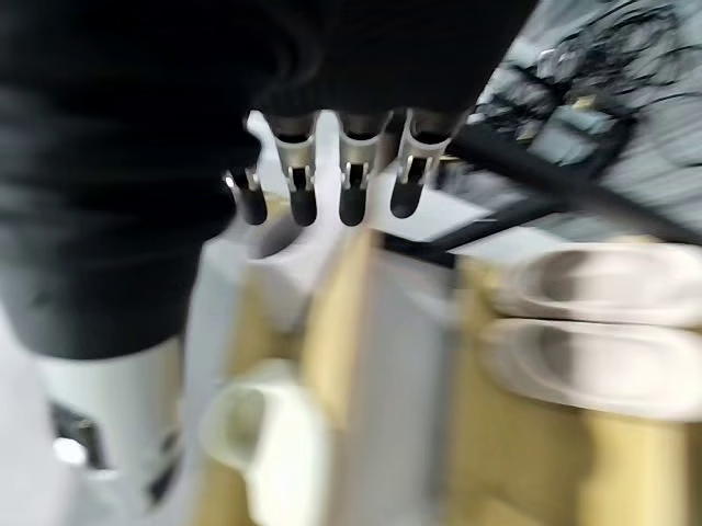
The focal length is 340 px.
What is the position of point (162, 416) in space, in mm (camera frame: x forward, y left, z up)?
(90, 44, -35)

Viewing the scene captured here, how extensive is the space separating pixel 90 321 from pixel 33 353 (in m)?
0.02

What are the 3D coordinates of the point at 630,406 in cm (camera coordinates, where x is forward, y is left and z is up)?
(40.9, -34.9, -14.9)

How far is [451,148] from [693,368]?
1.177ft

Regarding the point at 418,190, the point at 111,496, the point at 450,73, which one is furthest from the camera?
the point at 418,190

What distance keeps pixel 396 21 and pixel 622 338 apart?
1.768 ft

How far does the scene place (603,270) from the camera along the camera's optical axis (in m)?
0.47

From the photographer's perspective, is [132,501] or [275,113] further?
[132,501]

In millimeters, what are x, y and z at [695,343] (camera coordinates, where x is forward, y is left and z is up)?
(385, -406, -72)

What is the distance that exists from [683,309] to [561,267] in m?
0.14

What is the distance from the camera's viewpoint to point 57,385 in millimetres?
75

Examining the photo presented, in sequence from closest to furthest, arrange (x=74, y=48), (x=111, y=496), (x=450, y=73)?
(x=74, y=48) → (x=450, y=73) → (x=111, y=496)

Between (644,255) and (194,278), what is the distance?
22.12 inches

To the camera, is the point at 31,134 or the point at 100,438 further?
the point at 100,438

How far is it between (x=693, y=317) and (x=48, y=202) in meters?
0.57

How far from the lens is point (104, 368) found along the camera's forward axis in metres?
0.07

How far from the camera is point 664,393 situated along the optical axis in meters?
0.39

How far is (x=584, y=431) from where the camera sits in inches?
17.79

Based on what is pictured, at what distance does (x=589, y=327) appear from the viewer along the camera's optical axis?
46.9 cm

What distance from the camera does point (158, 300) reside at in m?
0.07

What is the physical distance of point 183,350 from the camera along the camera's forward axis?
85 millimetres

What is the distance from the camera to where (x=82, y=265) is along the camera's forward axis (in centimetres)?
6.0
